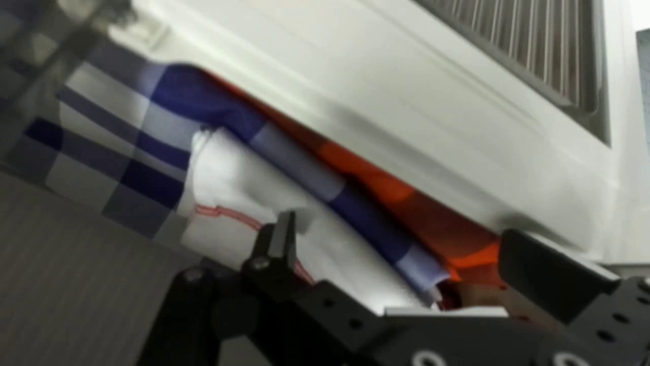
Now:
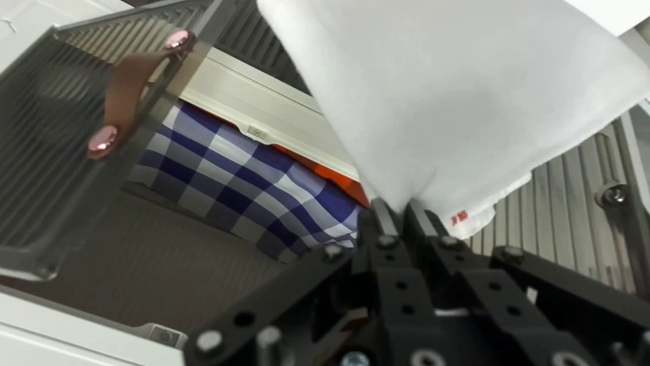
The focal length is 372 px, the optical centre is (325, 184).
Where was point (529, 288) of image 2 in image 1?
on the gripper
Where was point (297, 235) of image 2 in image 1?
hidden
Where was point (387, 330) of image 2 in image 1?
on the gripper
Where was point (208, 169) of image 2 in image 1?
[80, 120]
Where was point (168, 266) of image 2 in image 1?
[34, 293]
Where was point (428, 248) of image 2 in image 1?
on the gripper
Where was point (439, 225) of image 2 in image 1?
on the gripper
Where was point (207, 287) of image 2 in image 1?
[106, 334]
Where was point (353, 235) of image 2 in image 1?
hidden
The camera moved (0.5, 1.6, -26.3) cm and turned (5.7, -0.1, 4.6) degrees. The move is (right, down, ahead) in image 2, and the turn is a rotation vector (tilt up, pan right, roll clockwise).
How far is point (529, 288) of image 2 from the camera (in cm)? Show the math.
Same point in image 1: it moves with the camera, so can't triangulate
Depth by eye ~ 11.8 cm
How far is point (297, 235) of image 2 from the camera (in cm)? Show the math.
Same point in image 1: hidden, so can't triangulate
Depth by eye ~ 50.7 cm
